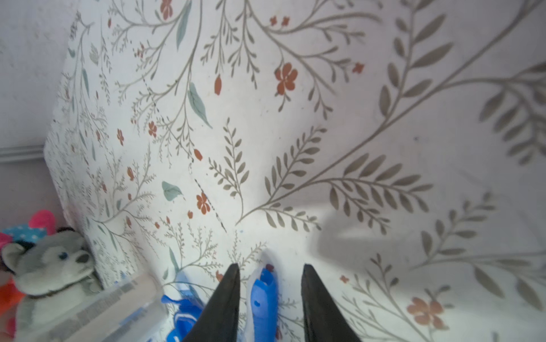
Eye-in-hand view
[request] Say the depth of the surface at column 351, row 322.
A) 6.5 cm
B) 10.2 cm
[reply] B)
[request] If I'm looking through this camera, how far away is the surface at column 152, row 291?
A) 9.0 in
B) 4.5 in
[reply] A)
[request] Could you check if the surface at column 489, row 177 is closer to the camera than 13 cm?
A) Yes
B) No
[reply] A)
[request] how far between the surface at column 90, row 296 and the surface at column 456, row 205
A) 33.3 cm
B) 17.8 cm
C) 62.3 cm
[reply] C)
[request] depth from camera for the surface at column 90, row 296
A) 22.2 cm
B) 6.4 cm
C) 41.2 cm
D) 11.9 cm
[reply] C)
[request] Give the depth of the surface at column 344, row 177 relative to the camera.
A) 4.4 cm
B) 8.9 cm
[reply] B)
